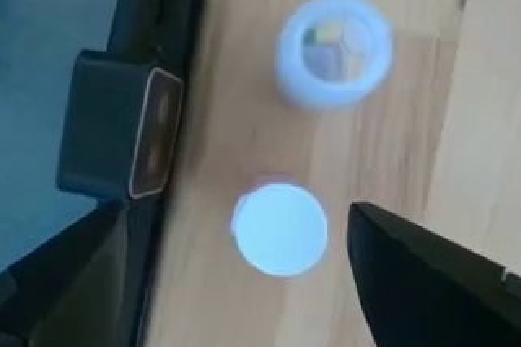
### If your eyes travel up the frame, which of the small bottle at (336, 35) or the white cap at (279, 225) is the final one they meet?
The small bottle

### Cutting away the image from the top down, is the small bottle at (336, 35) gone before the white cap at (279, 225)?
Yes

